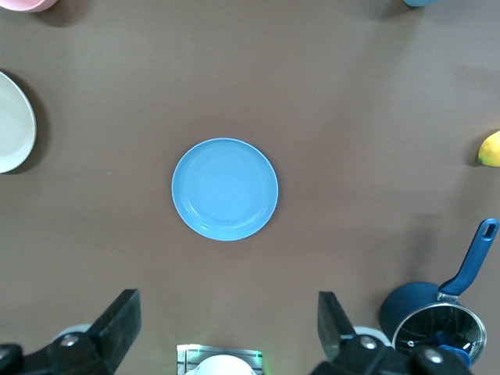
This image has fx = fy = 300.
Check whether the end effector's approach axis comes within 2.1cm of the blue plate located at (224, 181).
No
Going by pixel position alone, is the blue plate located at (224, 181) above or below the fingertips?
Above
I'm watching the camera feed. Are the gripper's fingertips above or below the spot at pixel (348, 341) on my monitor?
Above
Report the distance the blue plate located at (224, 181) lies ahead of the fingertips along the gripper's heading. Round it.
42cm
